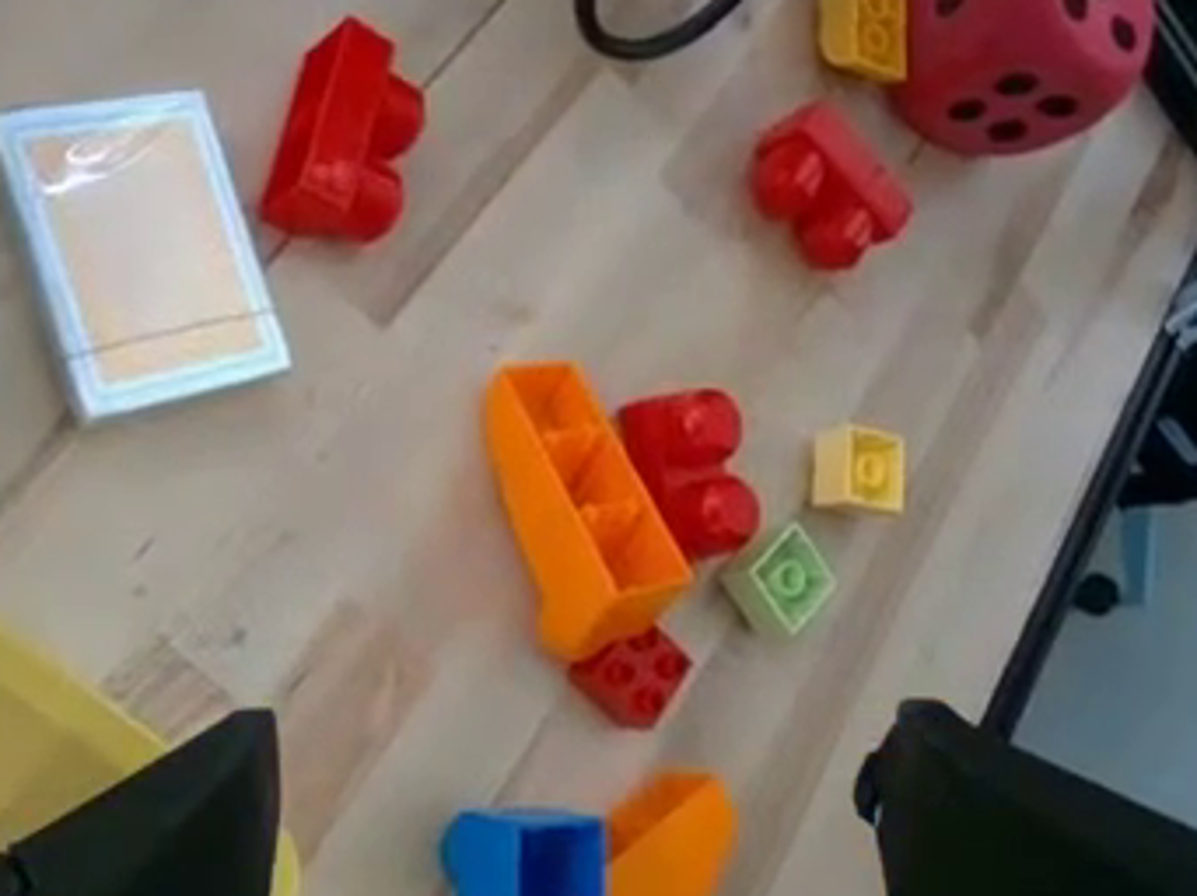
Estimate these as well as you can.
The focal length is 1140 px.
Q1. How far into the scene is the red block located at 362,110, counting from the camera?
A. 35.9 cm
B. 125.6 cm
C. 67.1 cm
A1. A.

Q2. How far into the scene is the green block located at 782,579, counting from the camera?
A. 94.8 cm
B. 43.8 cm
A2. B.

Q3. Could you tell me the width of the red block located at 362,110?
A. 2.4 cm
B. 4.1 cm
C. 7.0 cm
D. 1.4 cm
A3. B.

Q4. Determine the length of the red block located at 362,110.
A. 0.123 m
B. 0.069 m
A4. B.

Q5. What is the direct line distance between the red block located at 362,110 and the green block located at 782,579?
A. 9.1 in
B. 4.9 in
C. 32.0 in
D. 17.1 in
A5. A.

